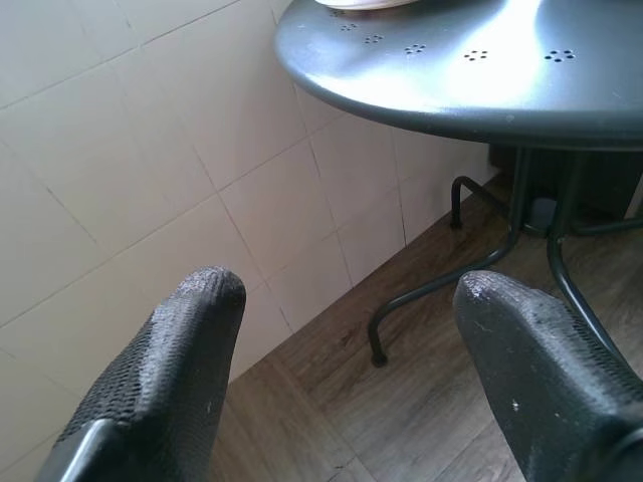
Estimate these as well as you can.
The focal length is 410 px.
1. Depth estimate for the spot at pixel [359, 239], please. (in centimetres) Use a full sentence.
The spot at pixel [359, 239] appears at a camera distance of 100.1cm.
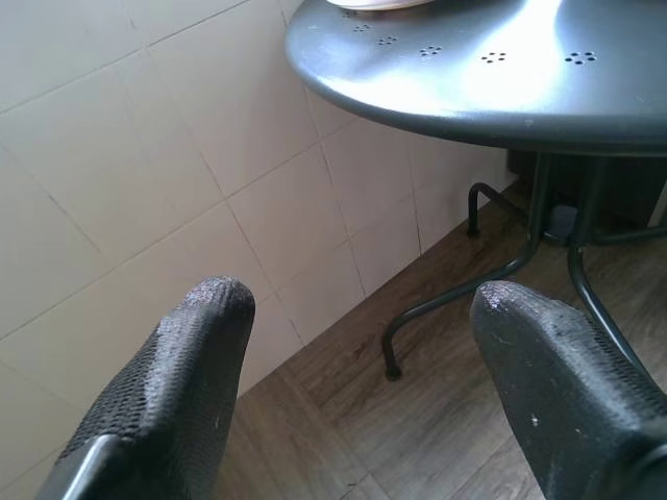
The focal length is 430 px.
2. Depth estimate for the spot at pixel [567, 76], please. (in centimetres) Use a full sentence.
The spot at pixel [567, 76] appears at a camera distance of 25.3cm.
